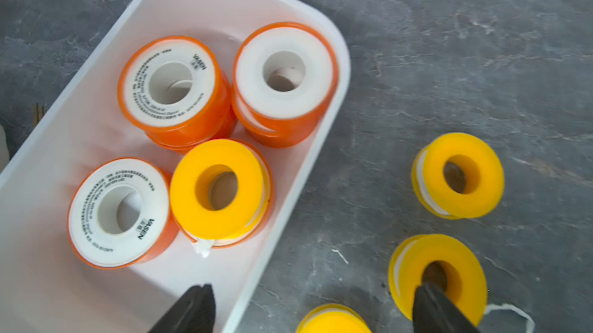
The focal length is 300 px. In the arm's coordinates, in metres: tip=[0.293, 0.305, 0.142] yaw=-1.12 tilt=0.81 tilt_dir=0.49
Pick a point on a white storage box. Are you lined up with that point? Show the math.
White storage box: at (58, 313)
Where the gripper would land, going straight down: (320, 268)
Gap right in the image ≈ -0.164 m
Gap up in the image ≈ -0.024 m
Image right, in the arm's axes = (cos(yaw), sin(yaw)) = (cos(-1.12), sin(-1.12)) = (0.436, -0.900)
Image up, in the arm's axes = (-sin(yaw), cos(yaw)) = (0.900, 0.436)
Move = gap right × image right + gap up × image up = -0.164 × (0.436, -0.900) + (-0.024) × (0.900, 0.436) = (-0.093, 0.137) m
Target = tip + move = (0.293, 0.305) + (-0.093, 0.137) = (0.200, 0.442) m
Length of the move = √((-0.093)² + 0.137²) = 0.166 m
Lined up (within 0.02 m)? 0.166 ≥ 0.02, so no
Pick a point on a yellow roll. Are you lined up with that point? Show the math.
Yellow roll: at (331, 323)
Where the gripper would land, going straight down: (320, 268)
Gap right in the image ≈ 0.008 m
Gap up in the image ≈ -0.028 m
Image right, in the arm's axes = (cos(yaw), sin(yaw)) = (cos(-1.12), sin(-1.12)) = (0.436, -0.900)
Image up, in the arm's axes = (-sin(yaw), cos(yaw)) = (0.900, 0.436)
Move = gap right × image right + gap up × image up = 0.008 × (0.436, -0.900) + (-0.028) × (0.900, 0.436) = (-0.022, -0.019) m
Target = tip + move = (0.293, 0.305) + (-0.022, -0.019) = (0.271, 0.286) m
Length of the move = √((-0.022)² + (-0.019)²) = 0.029 m
Lined up (within 0.02 m)? 0.029 ≥ 0.02, so no
